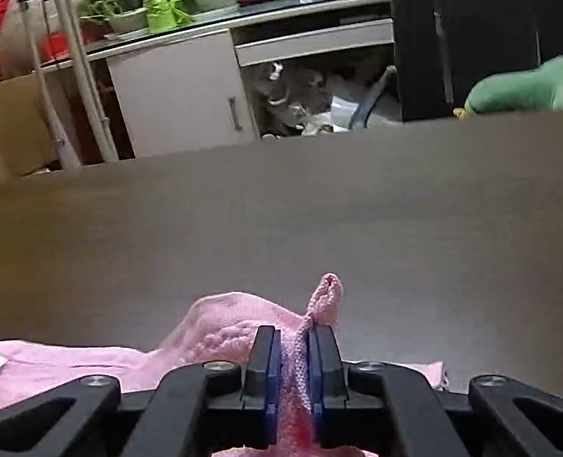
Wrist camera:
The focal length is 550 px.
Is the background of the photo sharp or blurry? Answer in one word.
Blurry
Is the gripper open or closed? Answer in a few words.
Closed on pink cloth
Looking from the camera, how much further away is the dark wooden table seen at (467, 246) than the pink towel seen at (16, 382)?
approximately 2.0 inches
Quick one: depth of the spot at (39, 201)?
approximately 23.1 inches
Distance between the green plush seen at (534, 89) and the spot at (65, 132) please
approximately 53.6 inches
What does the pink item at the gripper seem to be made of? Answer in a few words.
Soft woven fabric
